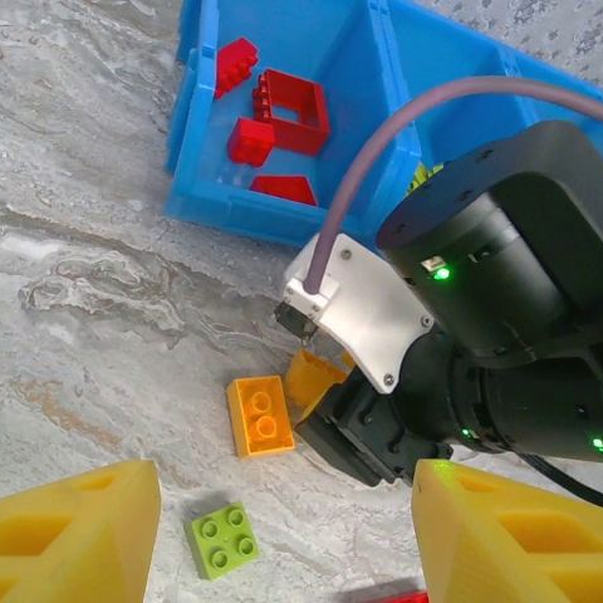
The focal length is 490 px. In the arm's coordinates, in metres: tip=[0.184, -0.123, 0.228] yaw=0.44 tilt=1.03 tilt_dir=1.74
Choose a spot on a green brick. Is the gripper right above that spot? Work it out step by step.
Green brick: pixel (224, 539)
Spot straight below the gripper: (122, 549)
Error right in the image ≈ 0.051 m
Error up in the image ≈ 0.006 m
Image right, in the arm's axes = (cos(yaw), sin(yaw)) = (cos(0.44), sin(0.44)) = (0.905, 0.426)
Image up, in the arm's axes = (-sin(yaw), cos(yaw)) = (-0.426, 0.905)
Move = error right × image right + error up × image up = 0.051 × (0.905, 0.426) + 0.006 × (-0.426, 0.905) = (0.044, 0.027) m
New position = tip + move = (0.184, -0.123) + (0.044, 0.027) = (0.228, -0.096) m
Length of the move = √(0.044² + 0.027²) = 0.052 m
Lined up (within 0.02 m)? 0.052 ≥ 0.02, so no
